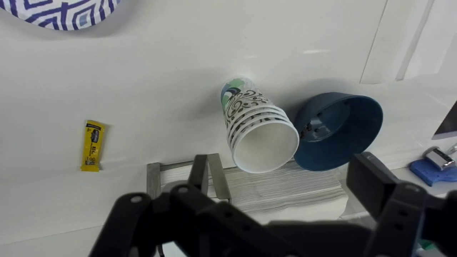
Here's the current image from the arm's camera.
Operator: Give me the width of the large cup at (262, 135), please. Report lengths in inches. Just the number.
Robot: 3.1
Operator: Which is at less depth: the large cup at (262, 135) or the patterned dish at (58, 14)?
Robot: patterned dish
Operator: How far does the large cup at (262, 135) extend at its longest, in inches? Just the number.
Robot: 5.9
